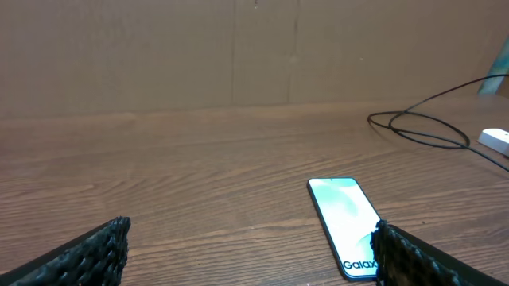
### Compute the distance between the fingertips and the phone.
Distance is 263 millimeters.

